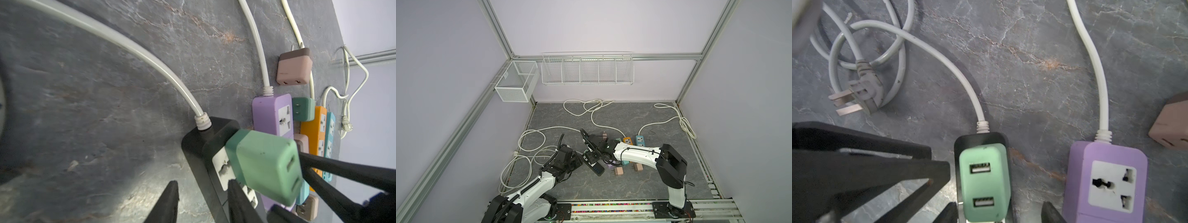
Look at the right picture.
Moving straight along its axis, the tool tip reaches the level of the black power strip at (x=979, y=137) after 5.6cm.
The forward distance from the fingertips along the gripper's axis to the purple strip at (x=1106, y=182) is 2.6cm.
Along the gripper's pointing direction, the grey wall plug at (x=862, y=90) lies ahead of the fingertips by 8.8cm.
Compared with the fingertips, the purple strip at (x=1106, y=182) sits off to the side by 8.9cm to the right.
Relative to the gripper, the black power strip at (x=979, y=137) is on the left.
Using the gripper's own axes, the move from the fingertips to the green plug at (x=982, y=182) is 0.8cm to the left, 2.1cm up and 0.2cm forward.
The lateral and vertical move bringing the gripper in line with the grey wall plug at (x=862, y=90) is 13.5cm to the left and 5.0cm up.
